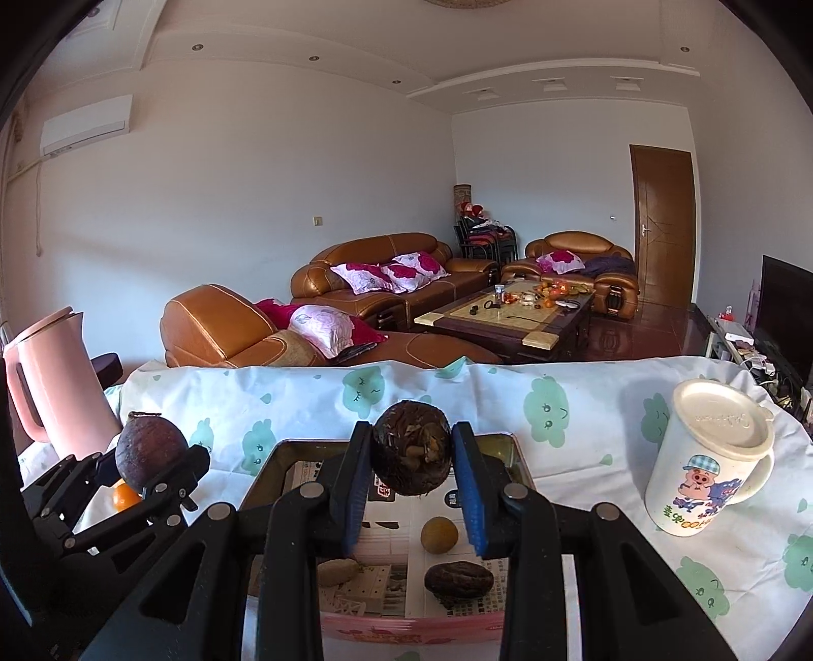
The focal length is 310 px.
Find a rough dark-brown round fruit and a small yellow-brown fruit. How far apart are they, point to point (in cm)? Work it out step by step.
Rough dark-brown round fruit: pixel (410, 453), depth ≈ 10.5 cm
Small yellow-brown fruit: pixel (438, 533), depth ≈ 18.0 cm
Difference across the image ≈ 8.7 cm
Depth difference = 18.0 - 10.5 = 7.5 cm
Distance = sqrt(difference across the image^2 + depth difference^2) = sqrt(8.7^2 + 7.5^2) = 11.5 cm
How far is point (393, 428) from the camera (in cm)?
11.1
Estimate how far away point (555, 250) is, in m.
3.400
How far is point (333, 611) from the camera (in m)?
0.141
